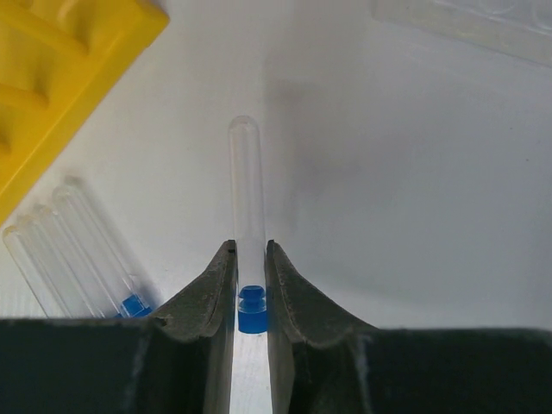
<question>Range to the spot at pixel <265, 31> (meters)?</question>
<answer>0.169 m, roughly.</answer>
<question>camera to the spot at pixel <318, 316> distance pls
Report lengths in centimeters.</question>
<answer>The spot at pixel <318, 316> sits about 7.9 cm away.</answer>
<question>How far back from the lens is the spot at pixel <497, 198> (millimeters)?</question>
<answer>165 mm from the camera.</answer>
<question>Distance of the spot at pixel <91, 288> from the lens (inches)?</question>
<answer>That's 7.5 in.</answer>
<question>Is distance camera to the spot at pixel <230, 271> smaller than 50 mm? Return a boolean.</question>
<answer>False</answer>
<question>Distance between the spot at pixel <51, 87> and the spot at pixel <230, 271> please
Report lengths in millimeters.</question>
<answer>About 133 mm.</answer>
